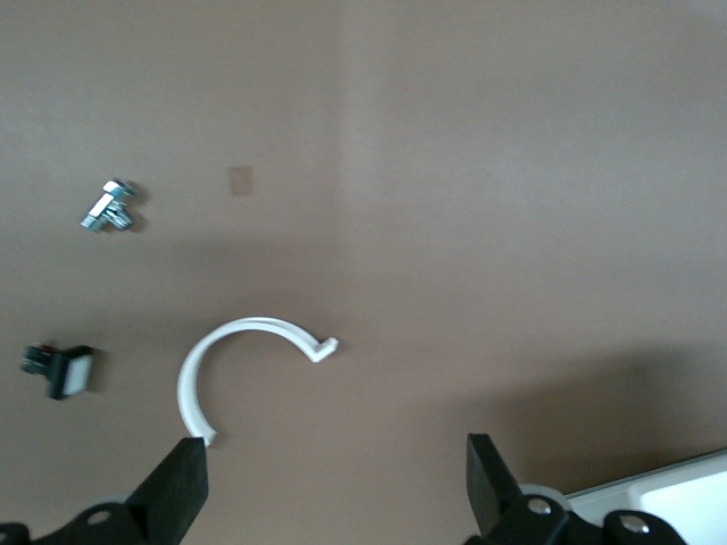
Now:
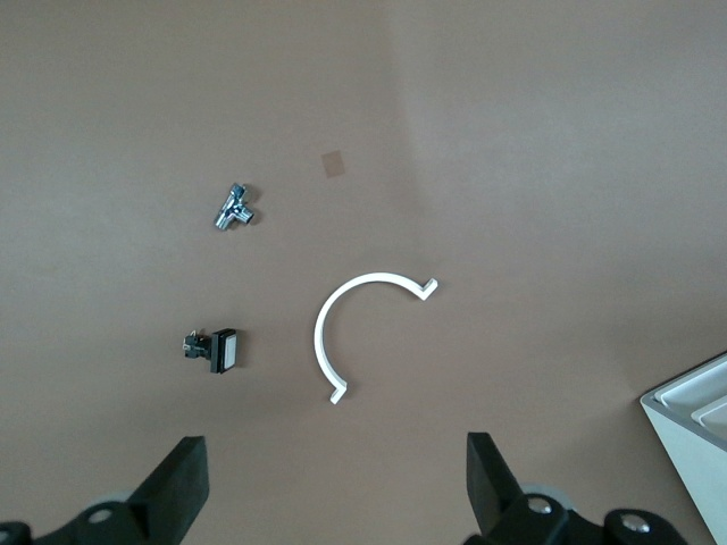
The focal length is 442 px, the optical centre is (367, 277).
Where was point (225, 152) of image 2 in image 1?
[111, 138]
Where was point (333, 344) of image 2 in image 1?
[206, 386]
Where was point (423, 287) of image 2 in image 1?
[319, 346]
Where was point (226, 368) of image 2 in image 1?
[68, 394]
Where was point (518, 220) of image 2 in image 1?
[444, 292]
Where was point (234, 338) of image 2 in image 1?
[86, 360]
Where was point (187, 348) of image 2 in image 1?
[26, 362]
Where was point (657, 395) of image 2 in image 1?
hidden
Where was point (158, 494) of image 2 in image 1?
on the gripper
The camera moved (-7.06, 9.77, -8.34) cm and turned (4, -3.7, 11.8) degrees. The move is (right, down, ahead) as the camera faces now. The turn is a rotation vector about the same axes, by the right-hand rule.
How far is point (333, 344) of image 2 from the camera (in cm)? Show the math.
Same point in image 1: (206, 386)
Lens distortion: small
Without the rotation = (206, 386) rotated by (-4, 3.7, -11.8) degrees = (263, 445)
Parallax in y = 445 - 344 = 101 px
Pixels from centre = 445 - 277 = 168 px
Depth = (focal length * move down - pixels from centre * move ahead) / parallax = (442 * 9.77 - 168 * (-8.34)) / 101 = (4318.34 - (-1401.12)) / 101 = 5719.46 / 101 = 56.6 cm
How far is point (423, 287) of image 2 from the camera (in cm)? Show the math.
Same point in image 1: (319, 346)
Lens distortion: small
Without the rotation = (319, 346) rotated by (-4, 3.7, -11.8) degrees = (365, 383)
Parallax in y = 383 - 287 = 96 px
Pixels from centre = 383 - 277 = 106 px
Depth = (focal length * move down - pixels from centre * move ahead) / parallax = (442 * 9.77 - 106 * (-8.34)) / 96 = (4318.34 - (-884.04)) / 96 = 5202.38 / 96 = 54.2 cm
